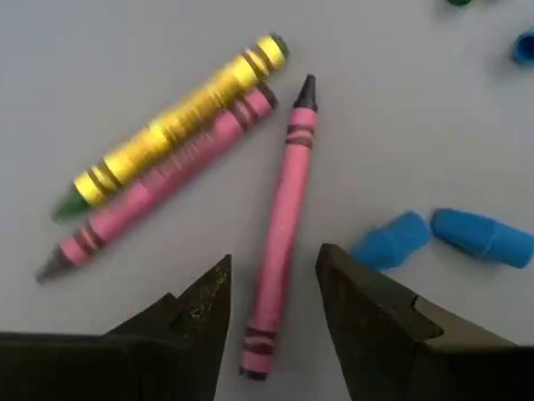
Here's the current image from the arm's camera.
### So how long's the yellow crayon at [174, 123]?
3 inches or so.

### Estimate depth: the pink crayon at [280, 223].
It's about 4 inches away.

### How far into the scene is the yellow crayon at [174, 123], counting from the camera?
The depth is 4 inches.

